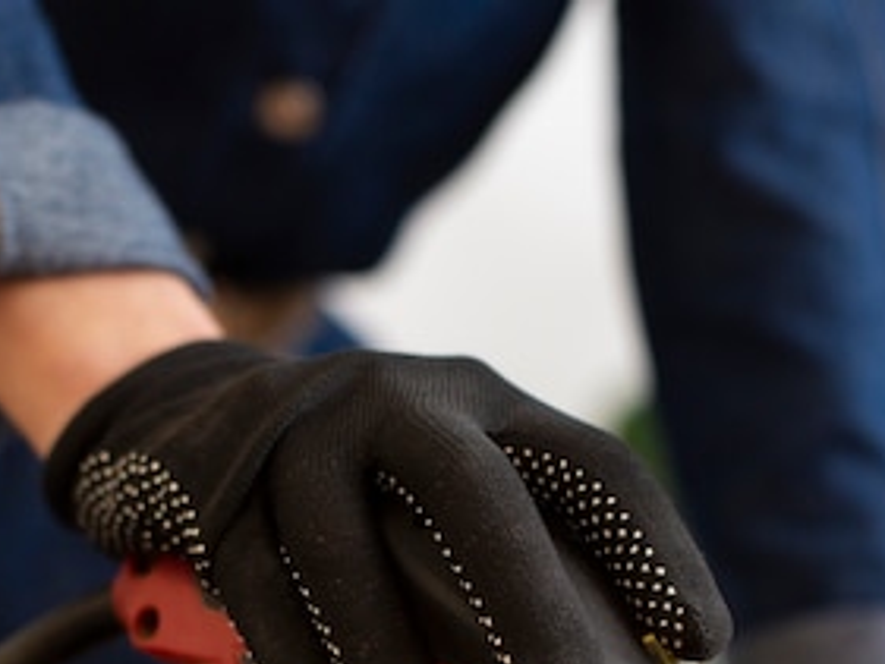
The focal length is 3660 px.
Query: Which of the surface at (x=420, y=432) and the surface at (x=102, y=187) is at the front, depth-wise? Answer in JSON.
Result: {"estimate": "surface at (x=420, y=432)"}
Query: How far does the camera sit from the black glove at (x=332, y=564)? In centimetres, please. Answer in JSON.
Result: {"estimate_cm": 74.6}
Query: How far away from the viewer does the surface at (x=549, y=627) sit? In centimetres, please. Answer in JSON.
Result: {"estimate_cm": 72.8}
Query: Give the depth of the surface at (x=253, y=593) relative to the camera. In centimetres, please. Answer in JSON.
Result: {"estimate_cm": 76.2}
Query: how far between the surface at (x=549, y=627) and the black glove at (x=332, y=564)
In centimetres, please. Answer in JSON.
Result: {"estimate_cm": 4.8}
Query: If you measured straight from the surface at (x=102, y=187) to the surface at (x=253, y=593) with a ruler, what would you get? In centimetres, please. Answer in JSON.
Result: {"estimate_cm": 14.8}
